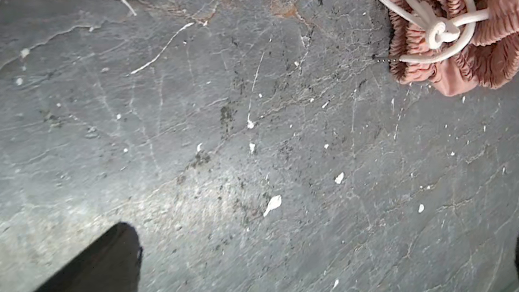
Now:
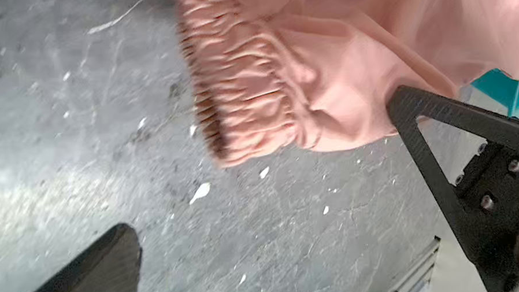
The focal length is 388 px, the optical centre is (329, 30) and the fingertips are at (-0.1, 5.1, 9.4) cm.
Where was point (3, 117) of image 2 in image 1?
[70, 160]
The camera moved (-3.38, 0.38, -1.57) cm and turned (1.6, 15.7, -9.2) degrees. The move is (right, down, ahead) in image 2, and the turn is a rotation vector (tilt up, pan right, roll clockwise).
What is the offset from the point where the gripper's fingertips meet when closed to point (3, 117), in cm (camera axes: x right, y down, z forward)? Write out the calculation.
In image 1: (70, 160)
Lens distortion: small
Corrected for the turn = (70, 160) rotated by (-1.6, -15.7, 9.2) degrees = (-155, 145)
Disparity in x = -155 - 3 = -158 px
Pixels from centre = -155 - 329 = -484 px
Depth = (focal length * move right - pixels from centre * move ahead) / disparity = (388 * (-3.38) - (-484) * (-1.57)) / (-158) = (-1311.44 - 759.88) / (-158) = -2071.32 / (-158) = 13.1 cm
Right of the camera ≈ -11.0 cm
Down from the camera ≈ 2.7 cm
Offset = (right, down, depth) - fingertips = (-11.0, 2.7, 13.1) - (-0.1, 5.1, 9.4) = (-10.9, -2.4, 3.7) cm
Between the fingers? no
